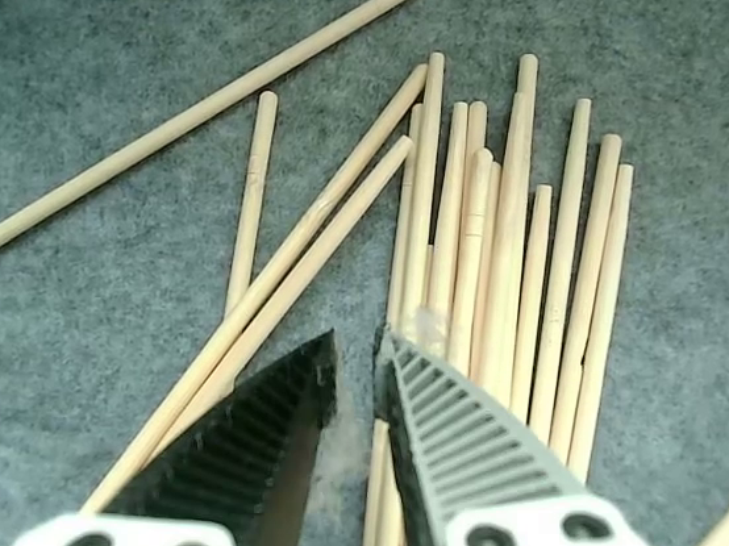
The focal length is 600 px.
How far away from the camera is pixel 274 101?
0.554 ft

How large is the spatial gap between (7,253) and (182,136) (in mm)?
57

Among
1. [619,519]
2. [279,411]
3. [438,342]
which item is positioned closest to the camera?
[619,519]

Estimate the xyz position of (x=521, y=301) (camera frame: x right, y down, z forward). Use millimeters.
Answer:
(43, 8, 165)

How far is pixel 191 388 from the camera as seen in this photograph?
0.159 metres

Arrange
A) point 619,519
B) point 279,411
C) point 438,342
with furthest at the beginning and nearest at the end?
point 438,342, point 279,411, point 619,519

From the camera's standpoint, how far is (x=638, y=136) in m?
0.176

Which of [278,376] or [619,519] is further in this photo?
[278,376]

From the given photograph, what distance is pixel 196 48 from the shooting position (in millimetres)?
172

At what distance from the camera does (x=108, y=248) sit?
165mm

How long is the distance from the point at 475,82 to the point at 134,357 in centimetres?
12.4

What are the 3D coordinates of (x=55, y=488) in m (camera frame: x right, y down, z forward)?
(-0.081, 0.056, 0.158)

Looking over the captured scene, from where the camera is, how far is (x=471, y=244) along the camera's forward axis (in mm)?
161

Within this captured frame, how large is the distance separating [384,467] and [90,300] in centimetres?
9.1

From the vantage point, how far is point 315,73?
0.173m

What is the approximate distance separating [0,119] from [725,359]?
215 millimetres

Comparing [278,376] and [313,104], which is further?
[313,104]

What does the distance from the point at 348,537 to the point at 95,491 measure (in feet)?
0.219

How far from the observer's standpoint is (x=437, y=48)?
0.577ft

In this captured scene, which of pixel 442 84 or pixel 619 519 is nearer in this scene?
pixel 619 519

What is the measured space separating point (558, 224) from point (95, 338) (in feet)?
0.431

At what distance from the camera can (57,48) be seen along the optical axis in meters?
0.169

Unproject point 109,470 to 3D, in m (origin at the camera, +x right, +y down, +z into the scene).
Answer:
(-0.067, 0.052, 0.160)
